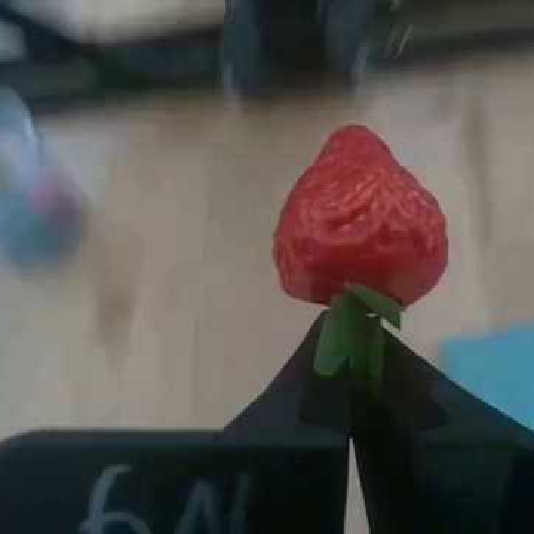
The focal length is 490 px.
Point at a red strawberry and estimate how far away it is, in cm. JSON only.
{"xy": [362, 223], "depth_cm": 8.5}
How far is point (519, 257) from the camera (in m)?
0.300
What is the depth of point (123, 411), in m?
0.306
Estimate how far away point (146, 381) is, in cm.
31.2
